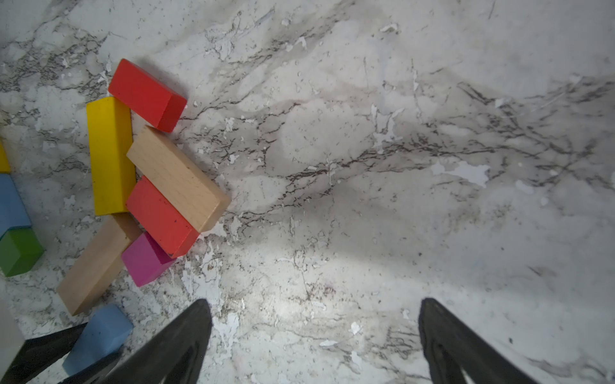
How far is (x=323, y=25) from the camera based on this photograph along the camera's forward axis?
157mm

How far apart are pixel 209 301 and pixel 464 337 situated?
6.70 inches

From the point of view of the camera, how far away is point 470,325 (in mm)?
134

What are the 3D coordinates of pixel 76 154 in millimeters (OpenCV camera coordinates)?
(-224, -32, 207)

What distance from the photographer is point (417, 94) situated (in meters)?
0.142

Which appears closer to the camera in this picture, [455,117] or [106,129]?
[455,117]

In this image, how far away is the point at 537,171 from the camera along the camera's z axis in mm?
128

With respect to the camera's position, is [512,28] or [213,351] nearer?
[512,28]

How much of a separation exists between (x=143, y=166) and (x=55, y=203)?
12.7 cm

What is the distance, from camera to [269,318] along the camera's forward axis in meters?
0.162

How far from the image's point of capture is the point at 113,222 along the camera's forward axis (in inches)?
7.07

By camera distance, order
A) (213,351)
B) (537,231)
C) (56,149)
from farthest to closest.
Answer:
1. (56,149)
2. (213,351)
3. (537,231)

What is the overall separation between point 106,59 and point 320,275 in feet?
0.868

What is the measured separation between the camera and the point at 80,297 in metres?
0.185

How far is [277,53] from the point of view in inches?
6.45

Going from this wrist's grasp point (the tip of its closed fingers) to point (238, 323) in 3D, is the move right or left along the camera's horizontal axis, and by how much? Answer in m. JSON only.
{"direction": "left", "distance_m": 0.055}

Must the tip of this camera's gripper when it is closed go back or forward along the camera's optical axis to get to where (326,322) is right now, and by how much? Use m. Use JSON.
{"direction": "forward", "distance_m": 0.057}

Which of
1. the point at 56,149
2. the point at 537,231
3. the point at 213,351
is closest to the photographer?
the point at 537,231

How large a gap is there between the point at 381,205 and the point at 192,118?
0.163 metres

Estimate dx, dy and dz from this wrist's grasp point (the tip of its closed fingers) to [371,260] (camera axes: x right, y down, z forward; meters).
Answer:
(0.042, -0.006, 0.052)

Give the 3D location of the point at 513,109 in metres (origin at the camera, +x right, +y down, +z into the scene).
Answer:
(0.124, -0.046, 0.131)

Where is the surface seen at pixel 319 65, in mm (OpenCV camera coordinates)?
(8, -84, 157)

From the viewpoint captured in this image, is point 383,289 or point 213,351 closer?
point 383,289

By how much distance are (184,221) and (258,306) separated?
82 millimetres

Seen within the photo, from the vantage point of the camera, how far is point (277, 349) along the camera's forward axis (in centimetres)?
16.0

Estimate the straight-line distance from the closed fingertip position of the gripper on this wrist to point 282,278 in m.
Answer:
0.069

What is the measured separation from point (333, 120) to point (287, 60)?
0.057 meters
